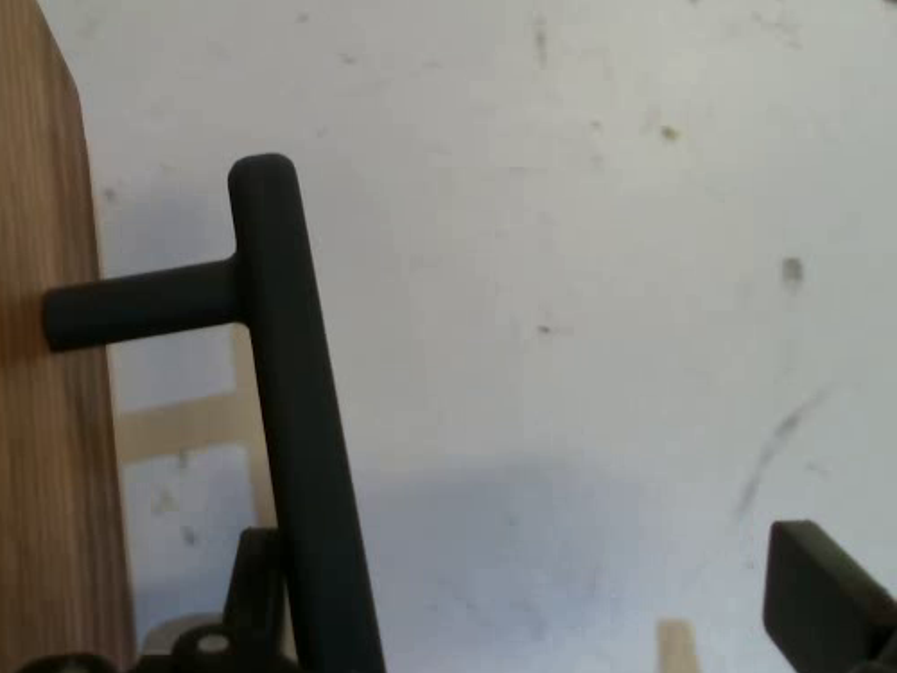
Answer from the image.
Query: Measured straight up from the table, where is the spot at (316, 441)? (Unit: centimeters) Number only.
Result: 7.7
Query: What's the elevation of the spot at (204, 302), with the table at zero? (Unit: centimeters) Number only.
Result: 6.9
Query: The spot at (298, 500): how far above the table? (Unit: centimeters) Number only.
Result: 7.8
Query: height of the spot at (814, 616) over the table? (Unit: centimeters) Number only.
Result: 9.3
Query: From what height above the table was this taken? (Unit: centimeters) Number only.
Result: 25.6
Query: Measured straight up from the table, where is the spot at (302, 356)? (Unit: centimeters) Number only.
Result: 7.7
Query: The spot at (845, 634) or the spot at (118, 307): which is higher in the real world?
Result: spot at (845, 634)
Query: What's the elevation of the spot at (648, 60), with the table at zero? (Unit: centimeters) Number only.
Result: 0.0
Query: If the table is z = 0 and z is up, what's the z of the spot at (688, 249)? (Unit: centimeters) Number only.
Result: 0.0
